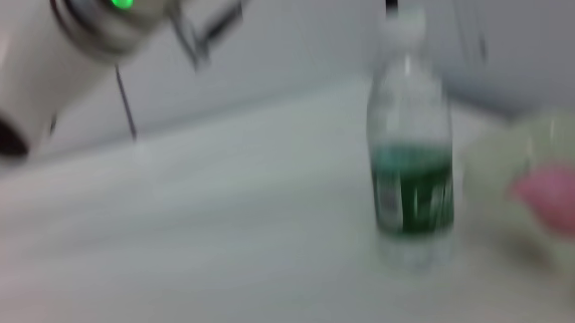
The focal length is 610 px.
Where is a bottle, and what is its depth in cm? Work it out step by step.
Pixel: (408, 109)
Endpoints: (402, 13), (418, 271)
Size in pixels = √((418 - 402)² + (271 - 13)²) = 258 px
Real size ≈ 18.5 cm
Distance from the camera = focal length × real size / size in pixels = 610 × 18.5 / 258 = 43.7 cm
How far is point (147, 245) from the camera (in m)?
0.551
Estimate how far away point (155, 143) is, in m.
0.793
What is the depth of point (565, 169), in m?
0.442
